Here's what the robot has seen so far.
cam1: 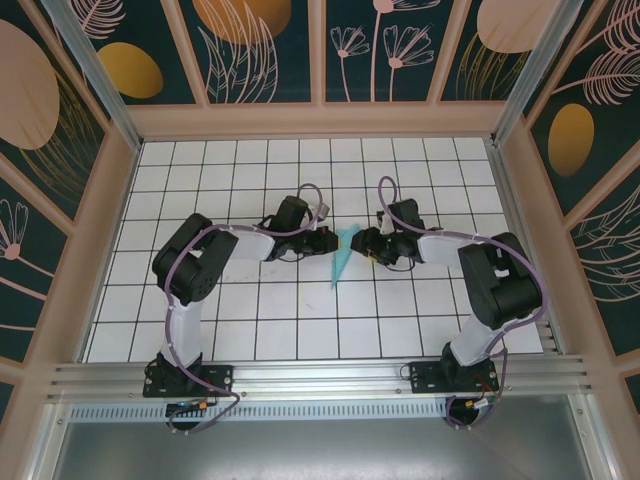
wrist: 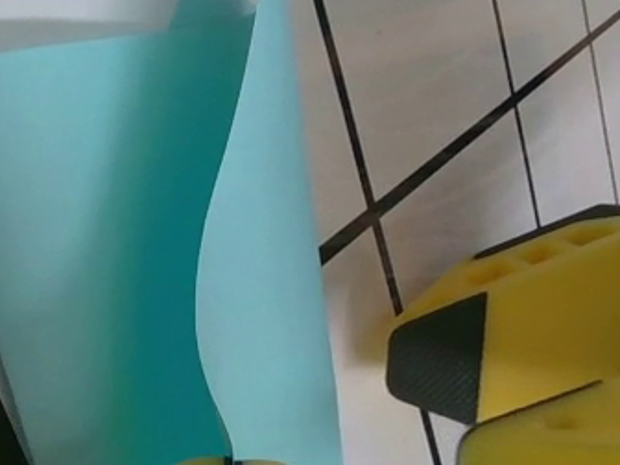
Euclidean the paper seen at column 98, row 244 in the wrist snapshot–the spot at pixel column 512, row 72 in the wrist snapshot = 7 inches
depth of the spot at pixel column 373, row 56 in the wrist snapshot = 7 inches
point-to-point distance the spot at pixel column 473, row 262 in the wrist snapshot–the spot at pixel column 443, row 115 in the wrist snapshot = 2 inches
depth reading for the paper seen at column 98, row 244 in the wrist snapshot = 4 inches
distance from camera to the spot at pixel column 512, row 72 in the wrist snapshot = 10 inches
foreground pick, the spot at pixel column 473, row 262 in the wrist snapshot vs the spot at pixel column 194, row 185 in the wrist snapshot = the spot at pixel column 194, row 185 in the wrist snapshot
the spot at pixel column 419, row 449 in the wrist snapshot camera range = 7 inches
